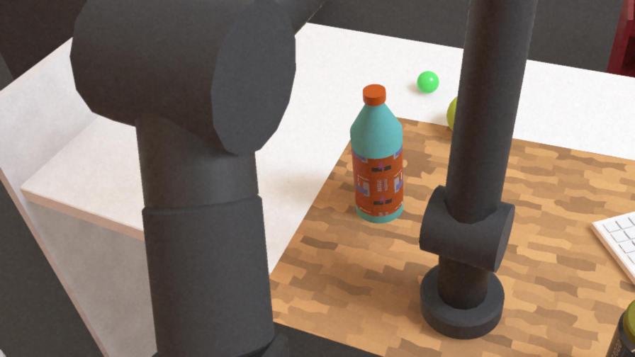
The vector from the point at (430, 93) to the bottle at (377, 159) has a length of 13.4 inches.
The vector from the point at (597, 234) to the ball at (427, 81) has a length of 15.6 inches.
The vector from the point at (303, 308) to the point at (514, 350) has a length of 10.4 inches.
